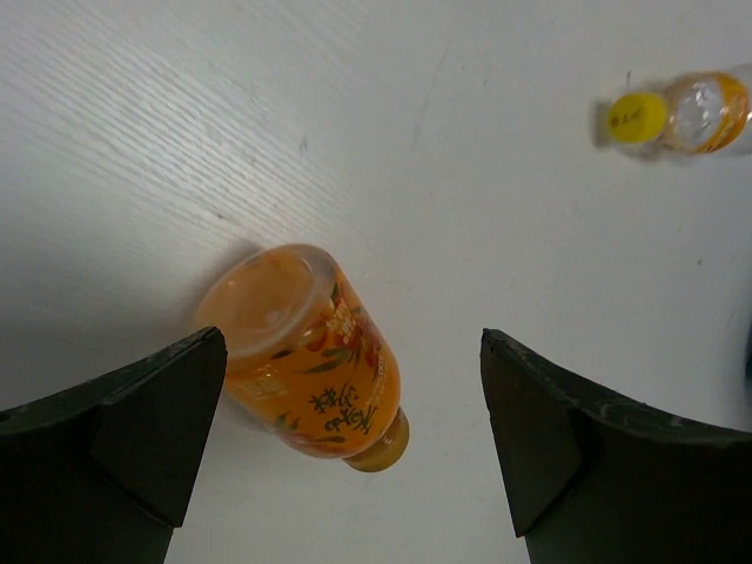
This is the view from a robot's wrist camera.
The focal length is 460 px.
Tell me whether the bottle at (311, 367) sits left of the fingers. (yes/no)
yes
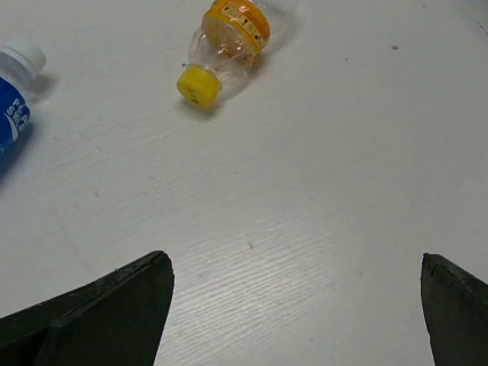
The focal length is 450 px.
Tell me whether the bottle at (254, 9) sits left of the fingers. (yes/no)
yes
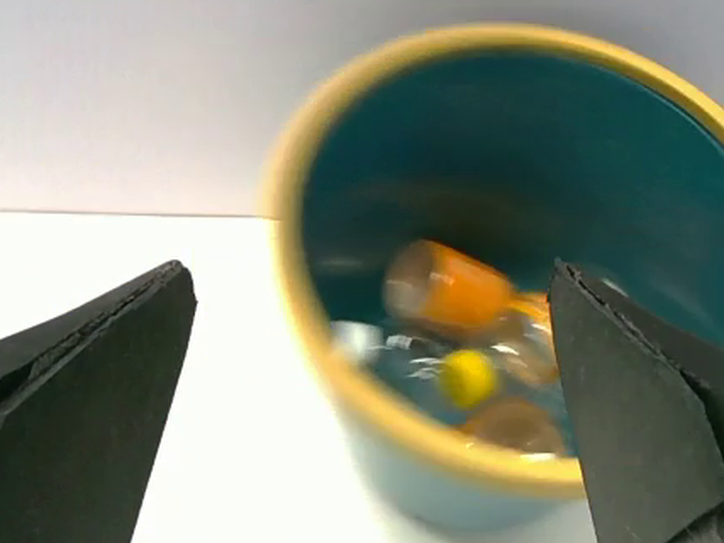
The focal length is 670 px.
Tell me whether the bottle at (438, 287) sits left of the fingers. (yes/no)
no
